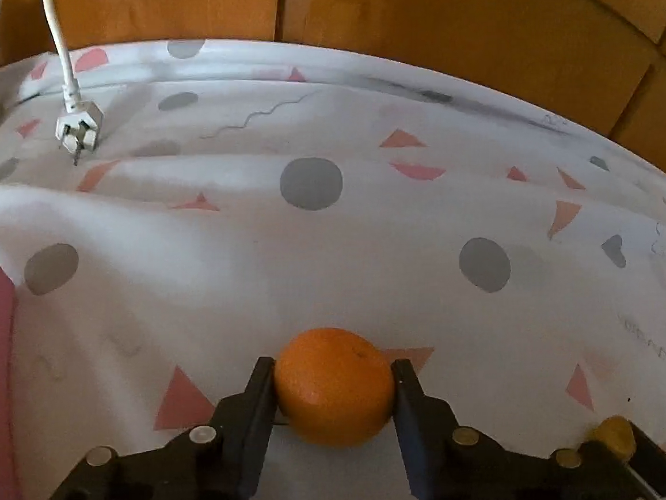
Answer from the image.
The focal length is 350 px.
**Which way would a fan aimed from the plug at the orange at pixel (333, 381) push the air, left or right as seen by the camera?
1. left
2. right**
2. right

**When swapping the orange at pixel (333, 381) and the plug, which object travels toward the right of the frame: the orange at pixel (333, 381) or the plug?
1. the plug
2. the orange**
1. the plug

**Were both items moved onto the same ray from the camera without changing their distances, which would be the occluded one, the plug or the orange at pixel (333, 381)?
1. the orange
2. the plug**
2. the plug

